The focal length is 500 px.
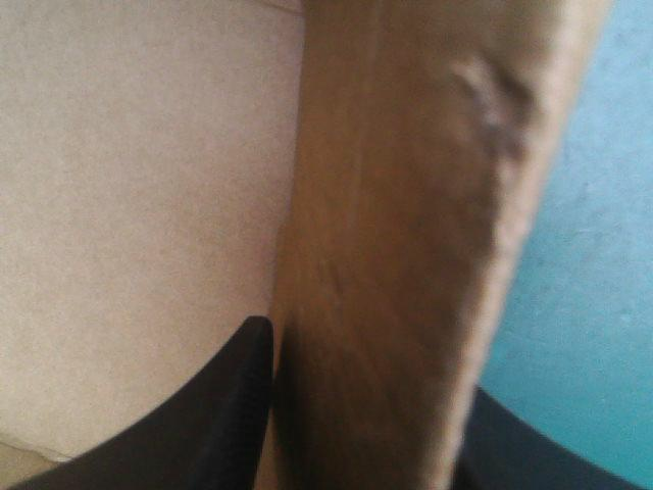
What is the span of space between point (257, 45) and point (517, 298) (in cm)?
10.2

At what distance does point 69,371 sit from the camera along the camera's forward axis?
172 mm

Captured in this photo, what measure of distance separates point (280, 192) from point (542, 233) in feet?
0.243

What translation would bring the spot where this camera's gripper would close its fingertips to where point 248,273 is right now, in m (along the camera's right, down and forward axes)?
(-0.025, -0.016, 0.030)

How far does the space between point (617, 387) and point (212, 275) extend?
124 millimetres

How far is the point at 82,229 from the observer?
15.7cm

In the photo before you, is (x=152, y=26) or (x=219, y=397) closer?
(x=219, y=397)

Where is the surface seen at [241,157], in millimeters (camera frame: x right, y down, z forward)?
(-24, -18, 143)

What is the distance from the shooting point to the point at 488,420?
0.078 meters

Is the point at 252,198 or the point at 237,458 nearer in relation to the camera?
the point at 237,458

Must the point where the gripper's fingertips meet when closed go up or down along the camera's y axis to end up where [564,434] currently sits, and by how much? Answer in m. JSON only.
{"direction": "down", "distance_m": 0.033}

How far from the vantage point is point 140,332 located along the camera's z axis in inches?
6.48

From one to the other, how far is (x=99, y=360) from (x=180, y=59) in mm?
102

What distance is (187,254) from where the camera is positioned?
15.4cm

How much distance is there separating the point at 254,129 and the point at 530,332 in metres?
0.099

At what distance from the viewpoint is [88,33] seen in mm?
140

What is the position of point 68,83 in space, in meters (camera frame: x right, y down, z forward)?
(-0.073, -0.039, 0.145)

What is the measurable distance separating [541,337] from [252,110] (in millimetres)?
106

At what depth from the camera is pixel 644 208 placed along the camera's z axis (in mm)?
134

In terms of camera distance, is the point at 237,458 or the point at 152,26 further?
the point at 152,26

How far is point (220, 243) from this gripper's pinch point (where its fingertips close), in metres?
0.051

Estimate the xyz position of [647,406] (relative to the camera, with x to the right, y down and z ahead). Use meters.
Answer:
(0.094, 0.054, 0.149)

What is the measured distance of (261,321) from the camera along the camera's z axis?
11.4 cm

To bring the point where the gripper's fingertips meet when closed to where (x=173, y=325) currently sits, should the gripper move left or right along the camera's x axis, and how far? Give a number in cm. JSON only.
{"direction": "left", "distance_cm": 5.0}

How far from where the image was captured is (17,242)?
0.161 m
